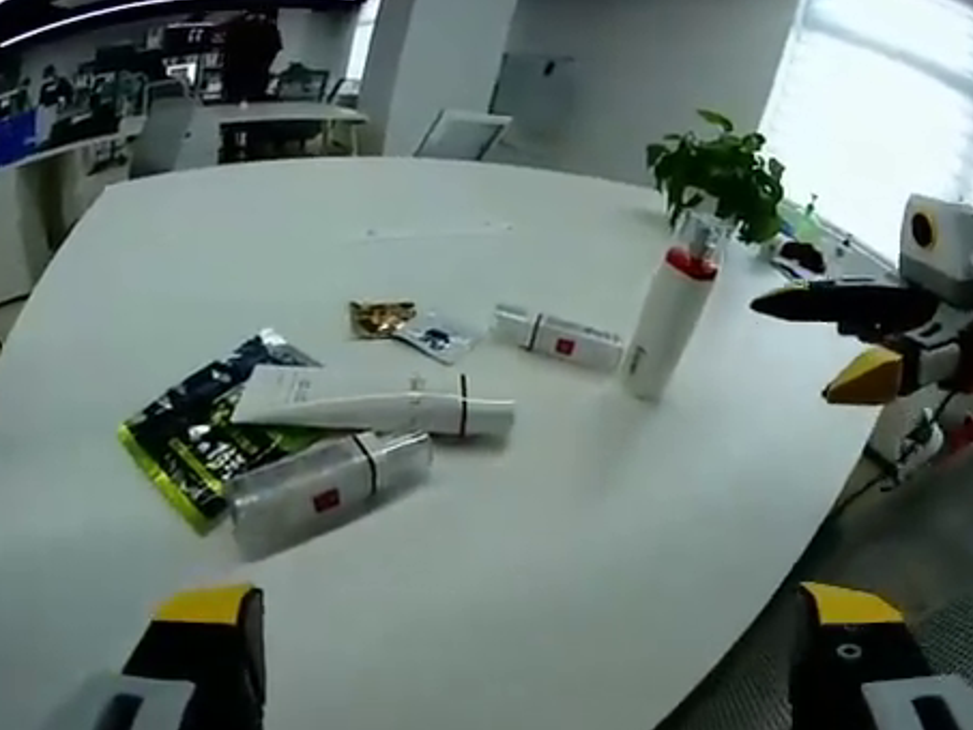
the red-capped bottle physical width: 4.5 centimeters
